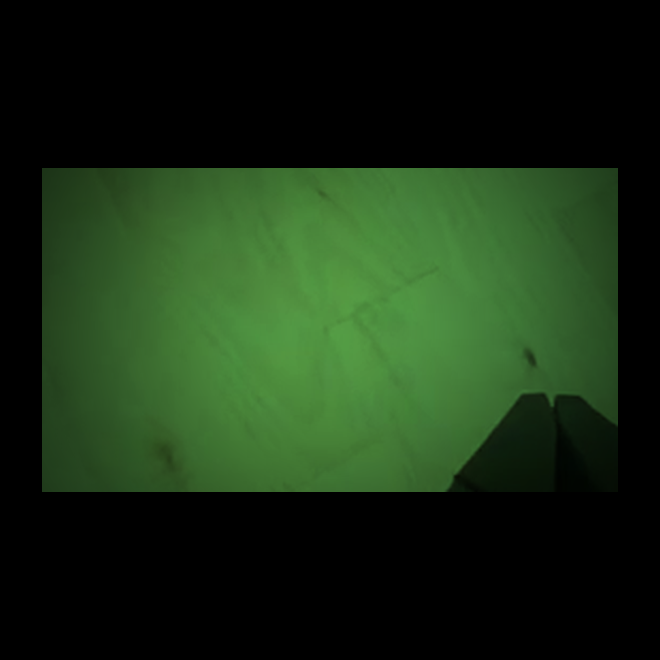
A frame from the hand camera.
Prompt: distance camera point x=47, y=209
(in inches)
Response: roughly 11.3 inches

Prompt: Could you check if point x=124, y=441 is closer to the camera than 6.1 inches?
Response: no

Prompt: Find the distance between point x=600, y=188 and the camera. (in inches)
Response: roughly 9.6 inches

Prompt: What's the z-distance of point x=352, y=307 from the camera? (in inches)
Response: roughly 10.0 inches

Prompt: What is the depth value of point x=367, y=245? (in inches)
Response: roughly 10.1 inches

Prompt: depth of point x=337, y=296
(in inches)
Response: roughly 10.1 inches

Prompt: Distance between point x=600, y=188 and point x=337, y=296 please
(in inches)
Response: roughly 4.2 inches

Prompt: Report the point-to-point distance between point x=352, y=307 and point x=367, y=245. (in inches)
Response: roughly 0.9 inches

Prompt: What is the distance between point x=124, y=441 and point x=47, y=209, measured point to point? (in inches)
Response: roughly 3.7 inches

